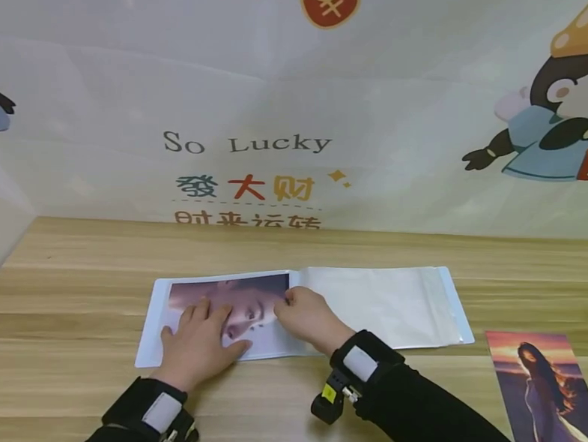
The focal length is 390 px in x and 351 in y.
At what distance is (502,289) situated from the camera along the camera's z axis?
0.611 meters

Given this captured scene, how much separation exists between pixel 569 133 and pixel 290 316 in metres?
0.440

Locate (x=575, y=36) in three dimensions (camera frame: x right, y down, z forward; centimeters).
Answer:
(28.6, -20.9, 36.0)

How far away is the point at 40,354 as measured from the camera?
1.783ft

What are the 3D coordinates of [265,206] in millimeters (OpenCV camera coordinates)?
(-46, -26, 645)

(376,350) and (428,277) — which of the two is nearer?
(376,350)

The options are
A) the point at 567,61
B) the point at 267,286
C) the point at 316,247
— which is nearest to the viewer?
the point at 567,61

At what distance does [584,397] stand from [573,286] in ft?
0.669

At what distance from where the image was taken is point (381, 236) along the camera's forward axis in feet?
2.250

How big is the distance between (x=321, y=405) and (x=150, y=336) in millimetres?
268

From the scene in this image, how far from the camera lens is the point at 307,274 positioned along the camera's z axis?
60.8 centimetres

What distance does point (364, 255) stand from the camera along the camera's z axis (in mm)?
644

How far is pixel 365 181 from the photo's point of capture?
57.6cm

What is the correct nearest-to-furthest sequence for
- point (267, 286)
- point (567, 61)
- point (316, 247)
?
point (567, 61) → point (267, 286) → point (316, 247)

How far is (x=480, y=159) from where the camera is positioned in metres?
0.504

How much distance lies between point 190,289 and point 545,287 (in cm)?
57.8

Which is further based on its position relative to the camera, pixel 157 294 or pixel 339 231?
pixel 339 231

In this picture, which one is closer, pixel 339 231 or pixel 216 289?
pixel 216 289

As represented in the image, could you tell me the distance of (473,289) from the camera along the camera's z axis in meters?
0.610

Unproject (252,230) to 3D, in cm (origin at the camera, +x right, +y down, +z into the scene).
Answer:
(-7.1, 1.8, 69.5)

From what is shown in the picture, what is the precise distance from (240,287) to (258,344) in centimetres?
10.0

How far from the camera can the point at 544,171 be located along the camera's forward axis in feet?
1.738

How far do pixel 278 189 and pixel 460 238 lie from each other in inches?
13.71
